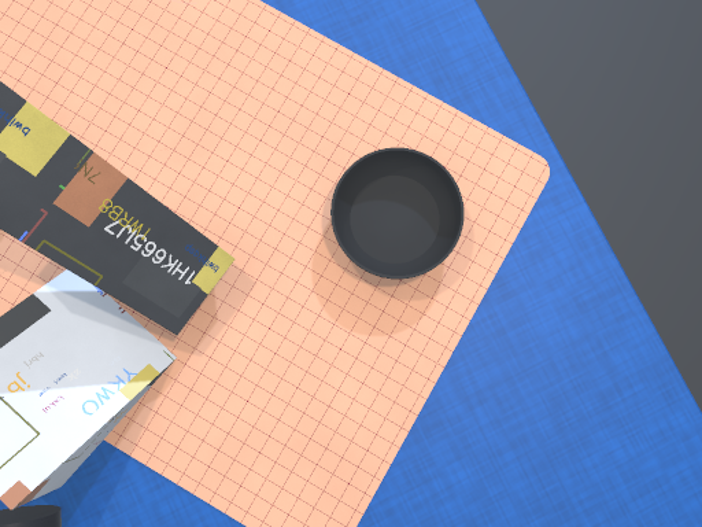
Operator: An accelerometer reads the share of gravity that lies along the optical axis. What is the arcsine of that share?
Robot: 82 degrees.
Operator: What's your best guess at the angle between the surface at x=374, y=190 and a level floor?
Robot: 1 degree.
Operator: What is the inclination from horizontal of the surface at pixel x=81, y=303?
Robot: 31 degrees.
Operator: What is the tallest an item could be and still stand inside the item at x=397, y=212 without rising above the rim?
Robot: 2.5 centimeters.
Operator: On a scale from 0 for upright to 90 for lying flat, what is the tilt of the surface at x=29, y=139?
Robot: 46 degrees.
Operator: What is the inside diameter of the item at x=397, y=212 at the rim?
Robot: 9.1 centimeters.
